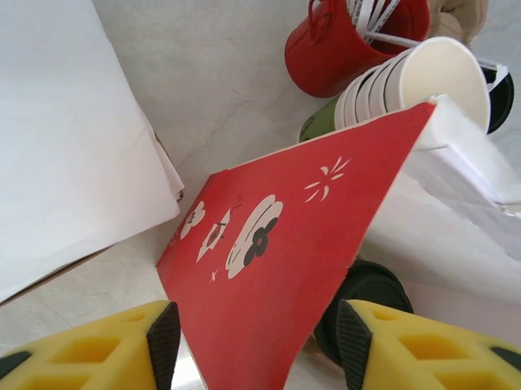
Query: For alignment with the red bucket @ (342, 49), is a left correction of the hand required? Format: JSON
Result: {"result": false}
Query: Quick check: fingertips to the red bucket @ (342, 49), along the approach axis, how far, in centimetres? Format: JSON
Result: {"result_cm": 24.9}
